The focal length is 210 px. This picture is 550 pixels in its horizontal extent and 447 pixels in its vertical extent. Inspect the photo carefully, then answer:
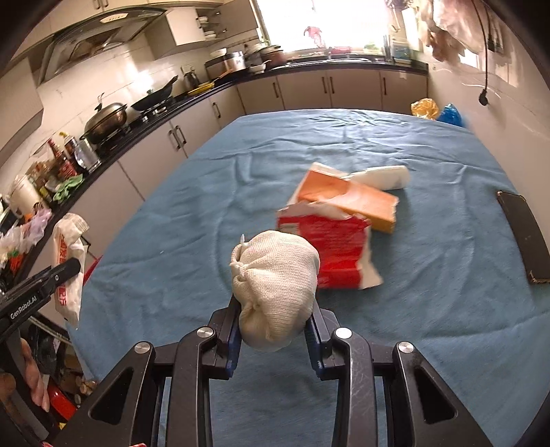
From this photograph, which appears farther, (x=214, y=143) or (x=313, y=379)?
(x=214, y=143)

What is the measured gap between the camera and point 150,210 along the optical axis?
1.107ft

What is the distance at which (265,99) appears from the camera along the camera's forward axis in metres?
1.40

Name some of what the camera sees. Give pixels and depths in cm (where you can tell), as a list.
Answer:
- dark phone (525, 234)
- blue table (343, 144): 33.1 cm
- torn red packet (329, 251): 18.8 cm
- orange carton (347, 199): 19.3 cm
- white bottle (381, 177): 22.0 cm
- balled white cloth wad (275, 286): 8.5 cm

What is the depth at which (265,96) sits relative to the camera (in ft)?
4.52

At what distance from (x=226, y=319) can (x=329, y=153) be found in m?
0.32

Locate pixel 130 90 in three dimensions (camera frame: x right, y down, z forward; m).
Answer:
(-1.072, -1.120, 1.038)

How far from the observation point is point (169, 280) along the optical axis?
223 mm

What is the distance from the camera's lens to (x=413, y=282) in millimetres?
156

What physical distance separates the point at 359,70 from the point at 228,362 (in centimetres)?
157.2

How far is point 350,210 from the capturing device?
0.18 metres

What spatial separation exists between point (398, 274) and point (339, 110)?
0.46 meters

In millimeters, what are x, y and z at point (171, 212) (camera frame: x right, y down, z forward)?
(-161, -41, 314)

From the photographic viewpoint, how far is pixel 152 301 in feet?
0.68

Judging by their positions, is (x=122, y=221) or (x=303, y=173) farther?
(x=122, y=221)

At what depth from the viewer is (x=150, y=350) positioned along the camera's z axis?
6.1 centimetres

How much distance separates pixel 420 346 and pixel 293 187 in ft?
0.79
